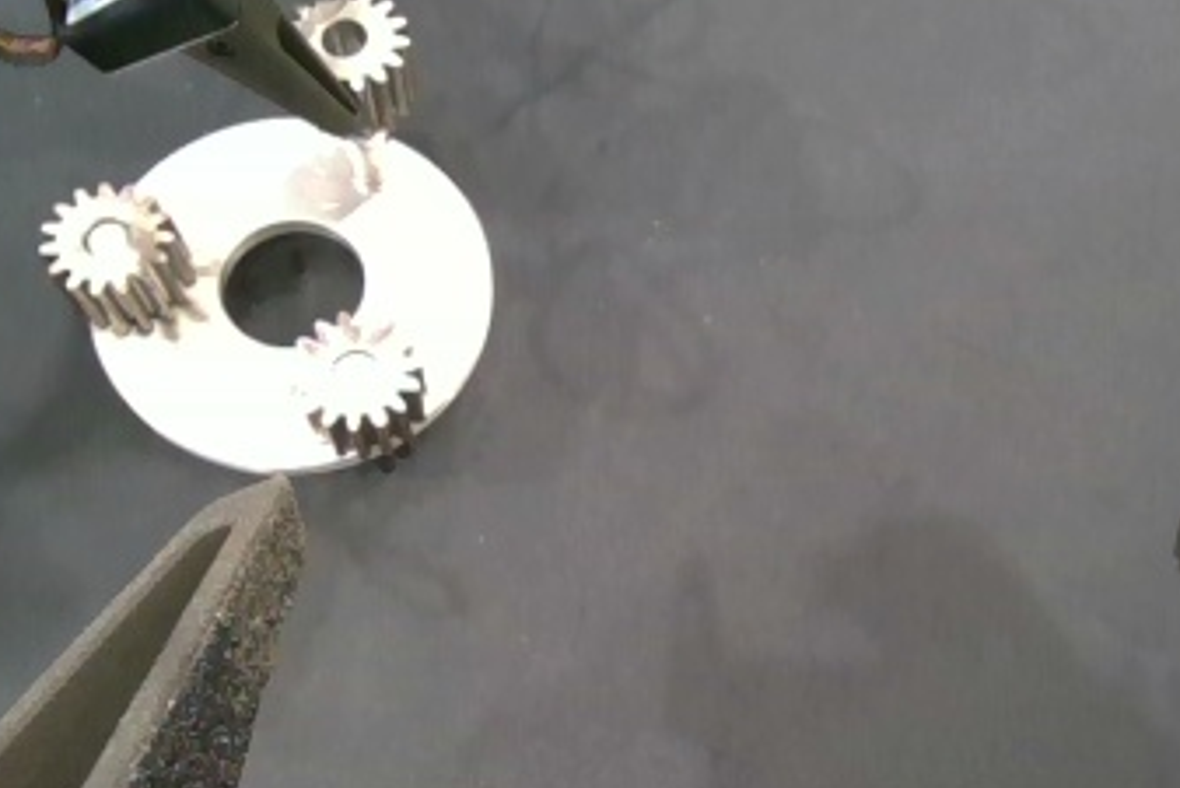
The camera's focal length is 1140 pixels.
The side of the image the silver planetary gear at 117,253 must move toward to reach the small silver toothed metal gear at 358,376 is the right.
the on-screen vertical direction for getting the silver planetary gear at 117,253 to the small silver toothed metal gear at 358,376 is down
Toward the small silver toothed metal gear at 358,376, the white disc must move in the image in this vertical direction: down.
